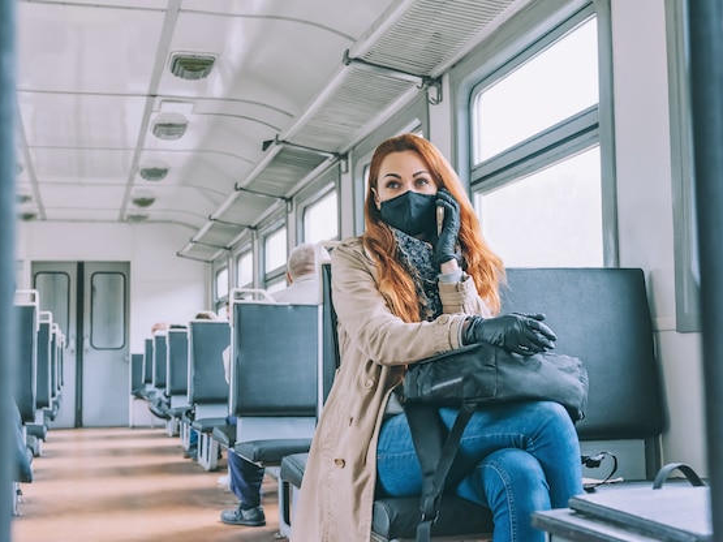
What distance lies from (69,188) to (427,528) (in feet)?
30.7

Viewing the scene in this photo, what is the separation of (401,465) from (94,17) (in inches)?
172

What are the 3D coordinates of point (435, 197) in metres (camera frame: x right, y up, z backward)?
(0.19, 0.19, -2.43)

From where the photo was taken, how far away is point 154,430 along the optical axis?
458 inches

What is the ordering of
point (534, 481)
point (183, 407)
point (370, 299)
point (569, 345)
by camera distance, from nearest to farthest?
1. point (534, 481)
2. point (370, 299)
3. point (569, 345)
4. point (183, 407)

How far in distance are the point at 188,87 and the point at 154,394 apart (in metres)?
4.09

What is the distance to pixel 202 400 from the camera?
6.13 metres

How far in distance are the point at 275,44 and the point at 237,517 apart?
3.01 meters

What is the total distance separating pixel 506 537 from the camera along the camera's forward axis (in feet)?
6.11

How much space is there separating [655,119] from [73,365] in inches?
418

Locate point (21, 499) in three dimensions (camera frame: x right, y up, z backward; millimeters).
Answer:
(-1915, -1288, -5290)

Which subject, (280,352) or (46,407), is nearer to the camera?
(280,352)

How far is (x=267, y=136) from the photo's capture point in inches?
302

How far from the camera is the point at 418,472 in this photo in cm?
204

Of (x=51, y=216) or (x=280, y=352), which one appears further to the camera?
(x=51, y=216)

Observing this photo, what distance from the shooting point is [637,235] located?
3191mm

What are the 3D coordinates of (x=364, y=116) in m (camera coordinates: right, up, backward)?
(0.02, 0.96, -5.89)

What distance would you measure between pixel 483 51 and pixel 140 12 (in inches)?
84.0

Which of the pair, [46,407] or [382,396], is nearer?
[382,396]

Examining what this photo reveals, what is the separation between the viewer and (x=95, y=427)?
1229cm

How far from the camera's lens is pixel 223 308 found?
12.4 m

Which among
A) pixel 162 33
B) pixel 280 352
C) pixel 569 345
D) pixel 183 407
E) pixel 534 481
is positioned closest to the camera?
pixel 534 481

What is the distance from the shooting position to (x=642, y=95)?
3.20 meters
